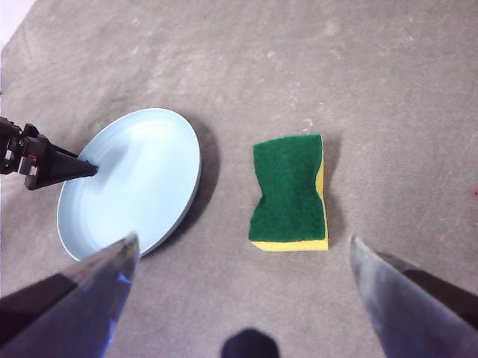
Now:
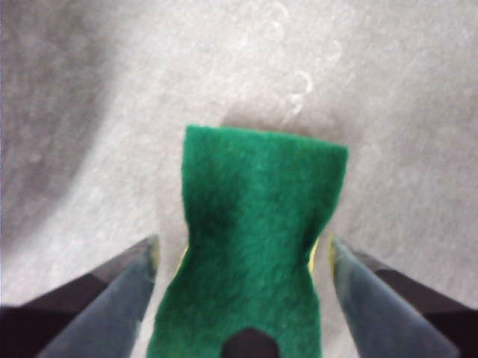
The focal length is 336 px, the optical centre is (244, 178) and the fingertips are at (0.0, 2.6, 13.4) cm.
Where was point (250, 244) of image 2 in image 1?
[287, 186]
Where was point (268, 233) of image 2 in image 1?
[292, 175]
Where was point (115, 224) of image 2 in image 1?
[231, 204]
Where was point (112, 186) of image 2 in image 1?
[228, 188]
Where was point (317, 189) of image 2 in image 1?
[310, 154]
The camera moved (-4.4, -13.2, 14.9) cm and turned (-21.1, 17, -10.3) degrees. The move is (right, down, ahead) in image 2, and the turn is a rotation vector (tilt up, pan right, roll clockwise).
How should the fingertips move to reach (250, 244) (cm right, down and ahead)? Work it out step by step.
Same point in image 1: (287, 186)
Lens distortion: small
Corrected for the turn = (287, 186) rotated by (21.1, -17, 10.3) degrees = (195, 56)
Shift in y = 56 - 244 = -188 px
Pixels from centre = 56 - 178 = -122 px
Depth = (focal length * move down - pixels from centre * move ahead) / shift = (336 * (-13.2) - (-122) * 14.9) / (-188) = (-4435.2 - (-1817.8)) / (-188) = -2617.4 / (-188) = 13.9 cm
Right of the camera = (x - centre x) * depth / focal length = (250 - 244) * 13.9 / 336 = 0.2 cm
Down from the camera = (y - centre y) * depth / focal length = (244 - 178) * 13.9 / 336 = 2.7 cm
From the fingertips = (right, down, depth) - fingertips = (0.2, 2.7, 13.9) - (0.0, 2.6, 13.4) = (0.2, 0.1, 0.5) cm
Would the fingertips close on that exact spot? yes
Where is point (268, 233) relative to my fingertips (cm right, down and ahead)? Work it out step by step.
Same point in image 1: (292, 175)
Lens distortion: small
Corrected for the turn = (292, 175) rotated by (21.1, -17, 10.3) degrees = (202, 45)
Shift in y = 45 - 233 = -188 px
Pixels from centre = 45 - 178 = -133 px
Depth = (focal length * move down - pixels from centre * move ahead) / shift = (336 * (-13.2) - (-133) * 14.9) / (-188) = (-4435.2 - (-1981.7)) / (-188) = -2453.5 / (-188) = 13.1 cm
Right of the camera = (x - centre x) * depth / focal length = (268 - 244) * 13.1 / 336 = 0.9 cm
Down from the camera = (y - centre y) * depth / focal length = (233 - 178) * 13.1 / 336 = 2.1 cm
From the fingertips = (right, down, depth) - fingertips = (0.9, 2.1, 13.1) - (0.0, 2.6, 13.4) = (0.9, -0.5, -0.3) cm
Would the fingertips close on that exact spot? yes
